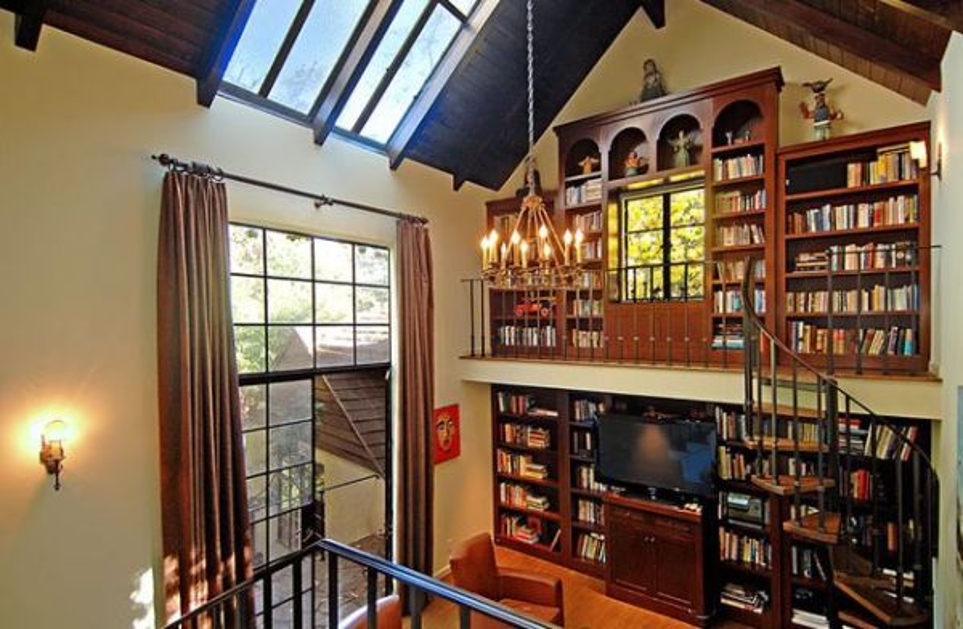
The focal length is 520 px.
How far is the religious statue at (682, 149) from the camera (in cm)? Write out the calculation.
Endpoints: (679, 130), (685, 166)
Real size ≈ 36.2 cm
Size in the image = √((685 - 679)² + (166 - 130)²) = 36 px
Distance = focal length × real size / size in the image = 520 × 36.2 / 36 = 522.9 cm
